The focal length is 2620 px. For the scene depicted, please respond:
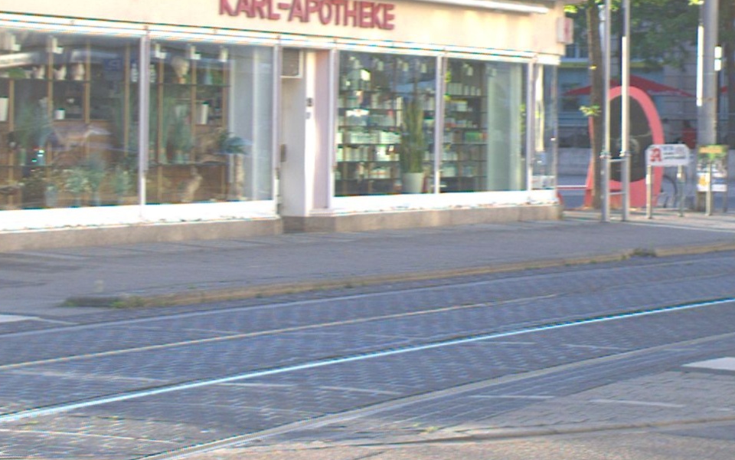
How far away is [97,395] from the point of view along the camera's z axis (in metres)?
13.9

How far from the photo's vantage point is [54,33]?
118ft

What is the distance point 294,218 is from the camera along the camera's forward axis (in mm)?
34622

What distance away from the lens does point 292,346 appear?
16.9 metres

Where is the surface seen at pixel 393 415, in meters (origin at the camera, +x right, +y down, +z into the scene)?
(0.13, 0.89, 12.68)

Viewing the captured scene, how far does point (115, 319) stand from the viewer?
19.1 m

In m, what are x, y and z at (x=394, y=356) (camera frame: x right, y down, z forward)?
(0.17, 0.77, 16.16)

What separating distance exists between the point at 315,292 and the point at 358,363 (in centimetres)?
714

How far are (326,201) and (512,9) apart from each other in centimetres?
590

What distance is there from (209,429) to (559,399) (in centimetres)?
204

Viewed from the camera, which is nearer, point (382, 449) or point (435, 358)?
point (382, 449)

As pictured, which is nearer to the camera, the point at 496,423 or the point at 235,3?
the point at 496,423

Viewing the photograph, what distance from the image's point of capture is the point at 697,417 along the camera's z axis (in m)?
13.0

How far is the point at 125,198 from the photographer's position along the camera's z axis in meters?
31.2

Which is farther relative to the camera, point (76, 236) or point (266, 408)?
point (76, 236)

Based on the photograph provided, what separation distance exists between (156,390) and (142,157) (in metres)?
18.0

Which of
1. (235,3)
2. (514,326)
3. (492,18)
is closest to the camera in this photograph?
(514,326)

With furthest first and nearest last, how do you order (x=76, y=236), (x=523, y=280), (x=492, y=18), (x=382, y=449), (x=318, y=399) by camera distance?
(x=492, y=18) > (x=76, y=236) > (x=523, y=280) > (x=318, y=399) > (x=382, y=449)

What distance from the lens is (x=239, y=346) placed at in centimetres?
1687

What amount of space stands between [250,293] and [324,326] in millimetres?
3514

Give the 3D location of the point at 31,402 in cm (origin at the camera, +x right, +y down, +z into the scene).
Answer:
(-173, 88, 1355)

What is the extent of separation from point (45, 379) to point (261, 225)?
758 inches

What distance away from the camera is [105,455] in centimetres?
1133
